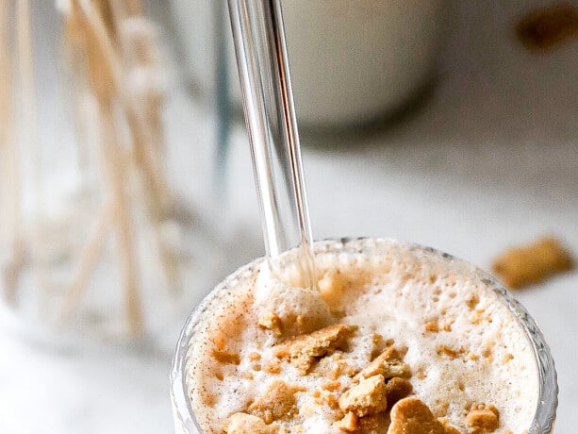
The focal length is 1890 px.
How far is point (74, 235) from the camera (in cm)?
57.1
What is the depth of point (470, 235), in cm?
59.9
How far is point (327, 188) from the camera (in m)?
0.61
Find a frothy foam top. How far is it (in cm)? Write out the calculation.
Pixel: (323, 389)
Edge pixels: (190, 385), (536, 366)
Size in pixels = sqrt((536 - 190)**2 + (385 - 366)**2) = 347 px
Actual size ~ 6.9 cm
Depth = focal length * actual size / size in pixels = 1890 * 6.9 / 347 = 37.6 cm
